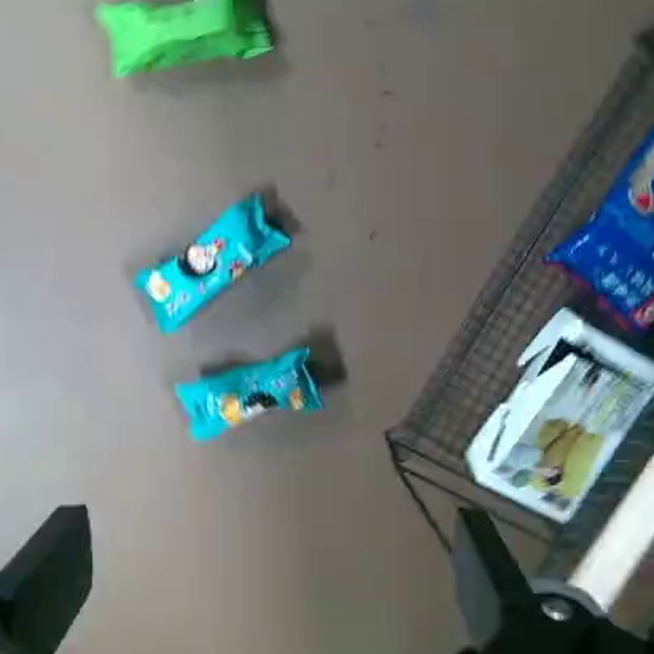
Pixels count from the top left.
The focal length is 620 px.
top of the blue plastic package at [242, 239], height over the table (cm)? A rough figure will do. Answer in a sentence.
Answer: Measured up from the table, the highest point of the blue plastic package at [242, 239] is at 3 centimetres.
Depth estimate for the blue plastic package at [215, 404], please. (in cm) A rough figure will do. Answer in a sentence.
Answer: Measured from the camera, the blue plastic package at [215, 404] is 51 centimetres away.
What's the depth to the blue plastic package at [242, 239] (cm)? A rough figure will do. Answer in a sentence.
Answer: The z-distance from the camera to the blue plastic package at [242, 239] is 49 centimetres.
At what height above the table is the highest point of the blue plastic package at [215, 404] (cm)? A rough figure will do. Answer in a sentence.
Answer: The top of the blue plastic package at [215, 404] is 5 centimetres above the table.
